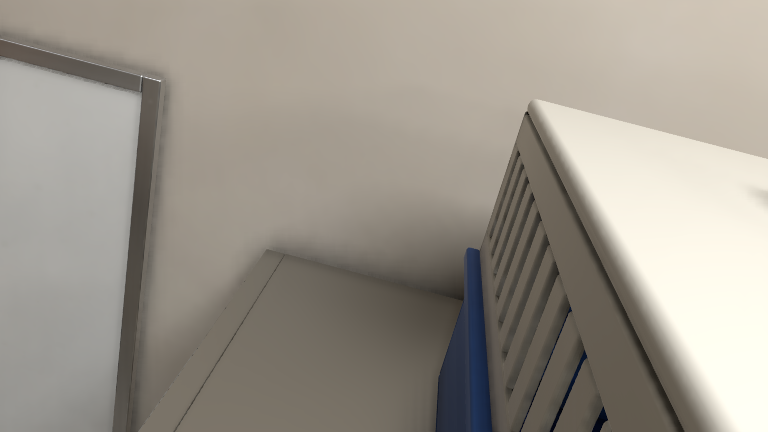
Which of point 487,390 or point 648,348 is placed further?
point 487,390

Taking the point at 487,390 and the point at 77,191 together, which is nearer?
the point at 487,390

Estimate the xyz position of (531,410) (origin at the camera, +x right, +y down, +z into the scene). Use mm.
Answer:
(67, 88, 283)

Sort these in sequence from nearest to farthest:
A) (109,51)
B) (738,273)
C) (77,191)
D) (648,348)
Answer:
(648,348)
(738,273)
(109,51)
(77,191)

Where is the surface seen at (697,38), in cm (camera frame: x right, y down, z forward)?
(32.5, -18.4, 65.0)

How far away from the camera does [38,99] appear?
2.445 ft

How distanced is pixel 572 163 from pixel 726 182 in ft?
0.388

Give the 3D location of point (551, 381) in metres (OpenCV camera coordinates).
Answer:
(0.071, 0.070, 0.266)

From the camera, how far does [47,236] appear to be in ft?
2.664

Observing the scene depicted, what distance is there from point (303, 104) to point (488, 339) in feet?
1.315

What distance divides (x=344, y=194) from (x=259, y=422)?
0.316 meters

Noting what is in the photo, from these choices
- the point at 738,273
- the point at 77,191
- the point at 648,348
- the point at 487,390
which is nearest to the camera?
the point at 648,348

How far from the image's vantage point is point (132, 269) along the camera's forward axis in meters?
0.809

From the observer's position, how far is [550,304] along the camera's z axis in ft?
0.977

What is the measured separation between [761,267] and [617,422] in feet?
0.352

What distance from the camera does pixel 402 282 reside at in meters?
0.790

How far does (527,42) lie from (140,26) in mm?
432

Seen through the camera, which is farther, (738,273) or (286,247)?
(286,247)

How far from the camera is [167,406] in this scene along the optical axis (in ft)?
1.659

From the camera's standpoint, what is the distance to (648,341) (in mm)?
185

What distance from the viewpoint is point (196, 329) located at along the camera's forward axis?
33.50 inches

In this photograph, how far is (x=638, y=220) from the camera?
0.885 ft

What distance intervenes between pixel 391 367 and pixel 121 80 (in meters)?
0.445
